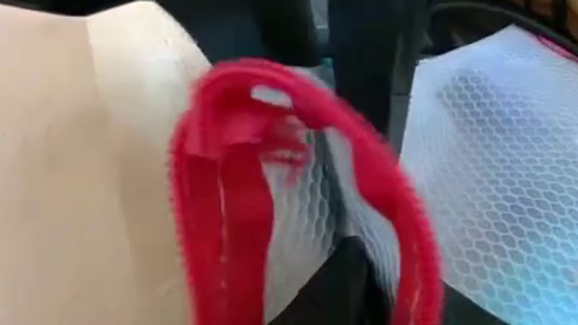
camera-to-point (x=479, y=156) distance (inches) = 6.1
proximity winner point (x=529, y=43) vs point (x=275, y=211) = point (x=275, y=211)
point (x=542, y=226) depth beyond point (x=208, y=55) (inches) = 1.5
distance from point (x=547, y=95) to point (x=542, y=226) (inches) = 2.4
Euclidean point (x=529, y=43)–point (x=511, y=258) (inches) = 4.1
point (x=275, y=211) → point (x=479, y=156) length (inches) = 3.5
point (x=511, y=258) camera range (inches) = 5.2
